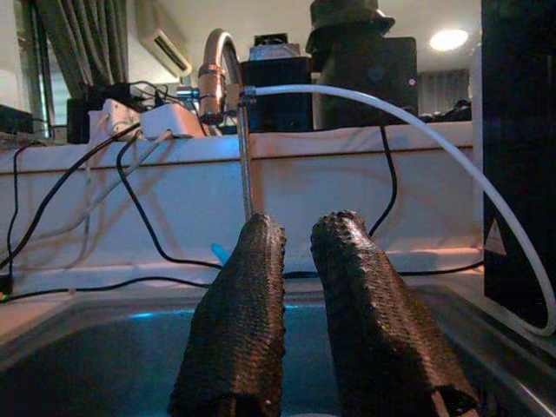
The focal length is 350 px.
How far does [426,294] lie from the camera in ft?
1.483

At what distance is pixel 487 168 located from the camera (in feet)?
1.281

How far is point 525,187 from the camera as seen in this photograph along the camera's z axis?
1.097 ft

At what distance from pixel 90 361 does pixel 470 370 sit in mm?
431

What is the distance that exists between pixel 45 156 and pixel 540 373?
0.657 meters

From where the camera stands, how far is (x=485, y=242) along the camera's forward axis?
0.413 meters

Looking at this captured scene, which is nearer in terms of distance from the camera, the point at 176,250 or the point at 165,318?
the point at 165,318

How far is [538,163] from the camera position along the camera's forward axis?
317 mm

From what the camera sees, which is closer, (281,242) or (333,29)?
(281,242)

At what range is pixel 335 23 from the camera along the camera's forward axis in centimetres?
63.4

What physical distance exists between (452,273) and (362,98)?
0.357m

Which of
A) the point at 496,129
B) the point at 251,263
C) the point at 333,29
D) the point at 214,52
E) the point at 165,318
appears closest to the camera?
the point at 251,263

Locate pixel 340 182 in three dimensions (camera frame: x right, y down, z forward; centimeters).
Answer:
(9.8, -3.2, 53.0)

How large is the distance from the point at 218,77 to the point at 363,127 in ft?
0.954

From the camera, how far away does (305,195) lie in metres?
0.537

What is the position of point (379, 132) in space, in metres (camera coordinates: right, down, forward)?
(0.149, -0.104, 0.503)

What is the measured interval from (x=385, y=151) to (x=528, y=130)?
0.192 m

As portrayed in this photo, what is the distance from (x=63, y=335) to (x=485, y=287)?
1.696 ft

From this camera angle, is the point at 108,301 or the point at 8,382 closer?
the point at 8,382

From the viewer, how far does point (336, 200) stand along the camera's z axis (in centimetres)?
53.5

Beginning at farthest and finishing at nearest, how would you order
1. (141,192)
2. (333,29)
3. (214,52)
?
(333,29) → (141,192) → (214,52)

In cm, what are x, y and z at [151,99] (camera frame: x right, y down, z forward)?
(-21.6, -18.0, 59.8)

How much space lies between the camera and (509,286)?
0.375m
